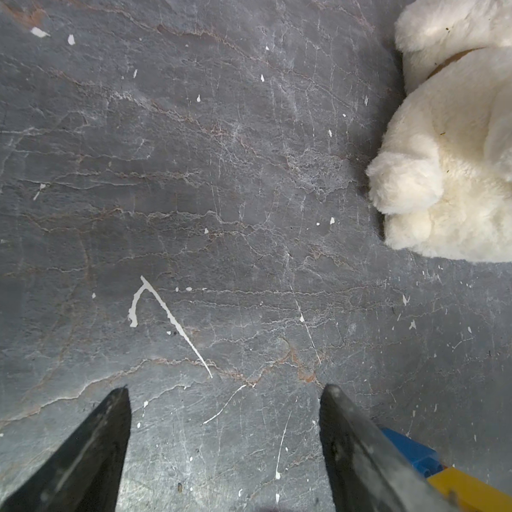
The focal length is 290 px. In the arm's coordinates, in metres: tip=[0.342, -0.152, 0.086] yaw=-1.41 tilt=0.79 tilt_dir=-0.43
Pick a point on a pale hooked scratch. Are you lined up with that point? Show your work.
Pale hooked scratch: pixel (147, 286)
Spot straight below the gripper: (160, 362)
Error right in the image ≈ -0.009 m
Error up in the image ≈ 0.039 m
Image right, in the arm's axes = (cos(yaw), sin(yaw)) = (cos(-1.41), sin(-1.41)) = (0.160, -0.987)
Image up, in the arm's axes = (-sin(yaw), cos(yaw)) = (0.987, 0.160)
Move = error right · image right + error up · image up = -0.009 · (0.160, -0.987) + 0.039 · (0.987, 0.160) = (0.037, 0.015) m
Goal = tip + move = (0.342, -0.152) + (0.037, 0.015) = (0.379, -0.137) m
Distance to move = √(0.037² + 0.015²) = 0.040 m
Lined up (within 0.02 m)? 0.040 ≥ 0.02, so no
